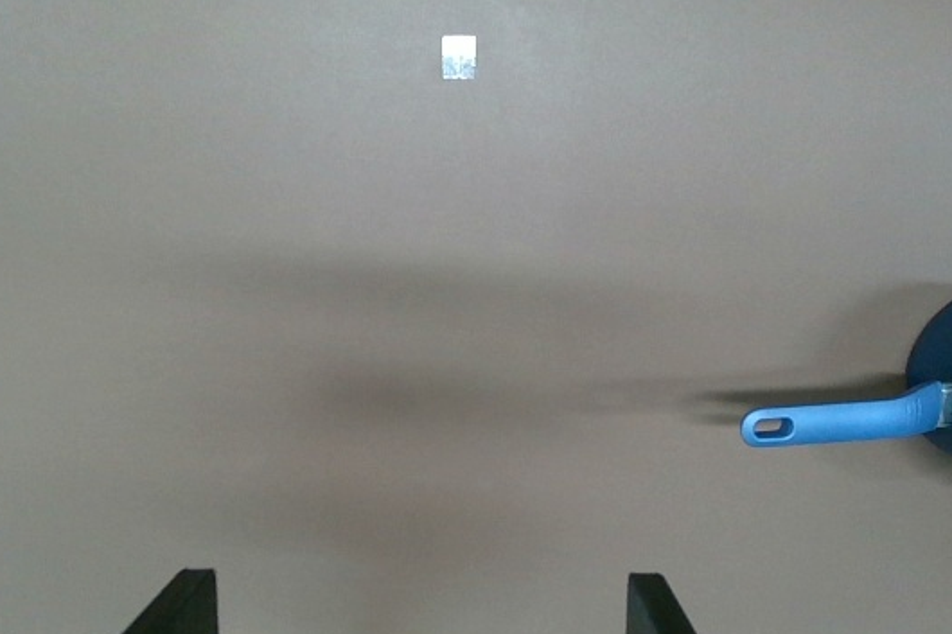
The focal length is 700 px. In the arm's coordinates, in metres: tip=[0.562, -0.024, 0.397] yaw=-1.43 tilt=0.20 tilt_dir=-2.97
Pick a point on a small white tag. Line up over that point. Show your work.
Small white tag: pixel (458, 58)
Where the gripper would land: (451, 258)
Gap right in the image ~ 0.009 m
Gap up in the image ~ 0.149 m
Image right, in the arm's axes = (cos(yaw), sin(yaw)) = (cos(-1.43), sin(-1.43)) = (0.140, -0.990)
Image up, in the arm's axes = (-sin(yaw), cos(yaw)) = (0.990, 0.140)
Move = gap right * image right + gap up * image up = 0.009 * (0.140, -0.990) + 0.149 * (0.990, 0.140) = (0.149, 0.012) m
Goal = tip + move = (0.562, -0.024) + (0.149, 0.012) = (0.711, -0.012) m
Distance to move = sqrt(0.149**2 + 0.012**2) = 0.149 m
Lined up before moving (within 0.02 m)? 0.149 >= 0.02, so no
